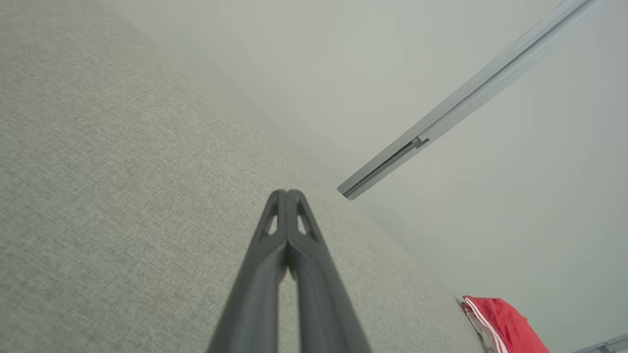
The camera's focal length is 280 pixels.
Has pixel (422,253) got more than 550 mm of space between it and the camera? (Y/N)
Y
What is the true 3D distance from pixel (14,23) to pixel (57,253)?
237 mm
Farther one, pixel (82,314) or pixel (356,162)?
Pixel (356,162)
At what distance from the camera does pixel (460,264) appear?
922 mm
Using depth, how far is pixel (209,16) from pixel (460,264)?
1015 mm
